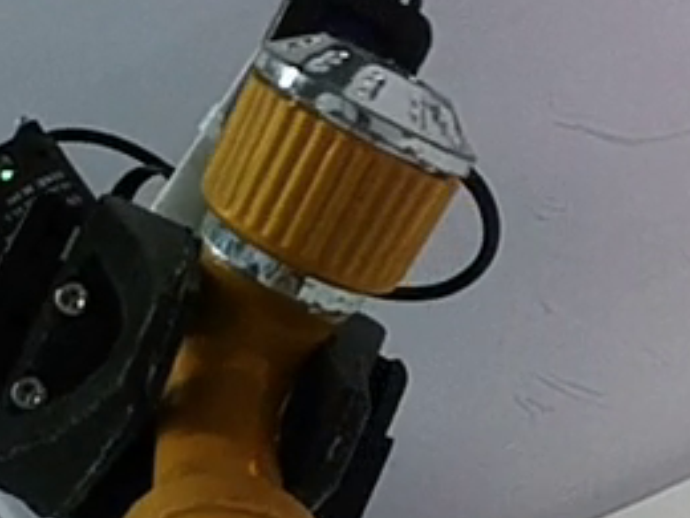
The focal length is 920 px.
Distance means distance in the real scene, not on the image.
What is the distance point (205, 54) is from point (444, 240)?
0.224 m

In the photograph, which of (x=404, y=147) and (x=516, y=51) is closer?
(x=404, y=147)

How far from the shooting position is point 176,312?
0.136 meters

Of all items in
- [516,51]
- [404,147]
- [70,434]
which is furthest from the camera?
[516,51]

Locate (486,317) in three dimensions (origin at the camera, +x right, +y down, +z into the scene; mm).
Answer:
(109, 44, 696)

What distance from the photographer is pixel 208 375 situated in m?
0.131

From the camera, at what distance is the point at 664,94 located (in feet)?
2.109

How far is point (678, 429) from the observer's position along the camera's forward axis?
713 mm

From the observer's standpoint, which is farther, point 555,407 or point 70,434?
point 555,407

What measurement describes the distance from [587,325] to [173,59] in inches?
14.63

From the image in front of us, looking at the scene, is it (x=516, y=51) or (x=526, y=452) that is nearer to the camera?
(x=516, y=51)

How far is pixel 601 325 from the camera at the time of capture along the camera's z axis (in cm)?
69.4

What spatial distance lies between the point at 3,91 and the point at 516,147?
1.274ft

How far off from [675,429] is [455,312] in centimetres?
21.4

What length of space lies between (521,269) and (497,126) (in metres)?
0.110

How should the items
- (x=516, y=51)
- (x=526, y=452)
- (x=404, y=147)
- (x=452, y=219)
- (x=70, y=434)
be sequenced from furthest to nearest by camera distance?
(x=526, y=452)
(x=452, y=219)
(x=516, y=51)
(x=70, y=434)
(x=404, y=147)

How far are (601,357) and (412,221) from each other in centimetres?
60.0

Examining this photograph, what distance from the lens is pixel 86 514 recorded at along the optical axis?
16.5 cm

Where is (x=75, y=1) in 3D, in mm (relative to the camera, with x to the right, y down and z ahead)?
(-196, -192, 636)

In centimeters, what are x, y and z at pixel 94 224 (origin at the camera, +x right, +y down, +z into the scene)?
(-5.2, -0.7, 18.4)

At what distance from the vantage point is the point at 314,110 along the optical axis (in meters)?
0.129

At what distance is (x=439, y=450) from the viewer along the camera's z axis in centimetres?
72.9

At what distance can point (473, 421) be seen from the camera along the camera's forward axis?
0.720 m
